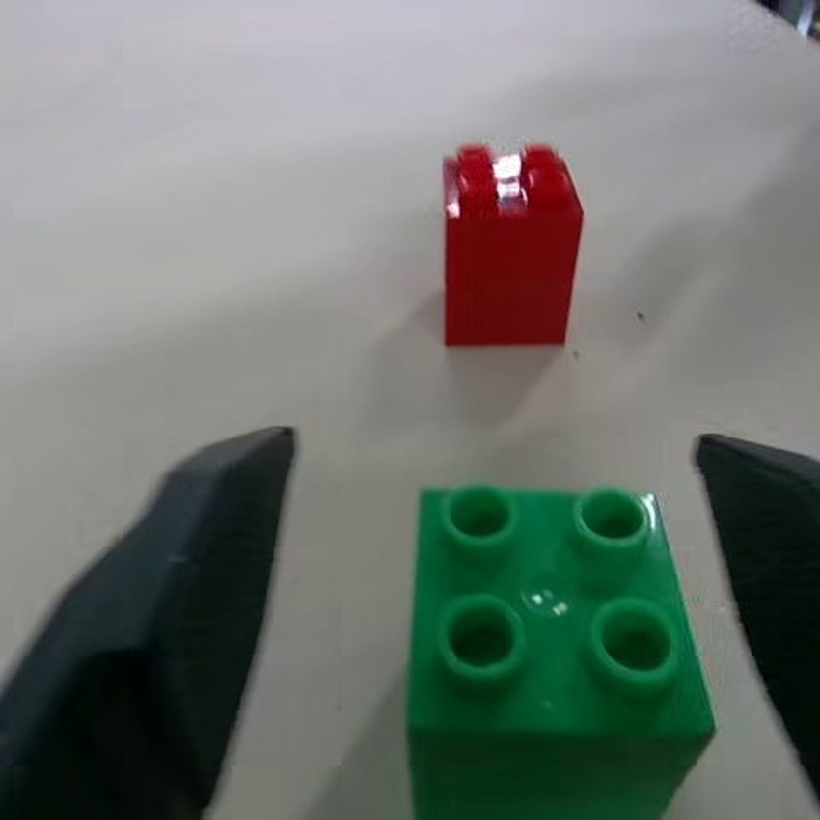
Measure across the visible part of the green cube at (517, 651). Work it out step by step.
True span ≈ 3.4 cm
Edges: (410, 651), (697, 651)
Apparent span = 697 - 410 = 287 px
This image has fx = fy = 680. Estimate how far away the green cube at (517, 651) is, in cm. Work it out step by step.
Depth = focal length * true span / apparent span = 680 * 3.4 / 287 = 8.1 cm
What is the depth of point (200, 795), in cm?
7.0
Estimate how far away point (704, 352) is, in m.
0.171
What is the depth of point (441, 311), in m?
0.187
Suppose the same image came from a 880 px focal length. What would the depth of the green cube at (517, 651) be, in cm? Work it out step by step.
Depth = focal length * true span / apparent span = 880 * 3.4 / 287 = 10.4 cm
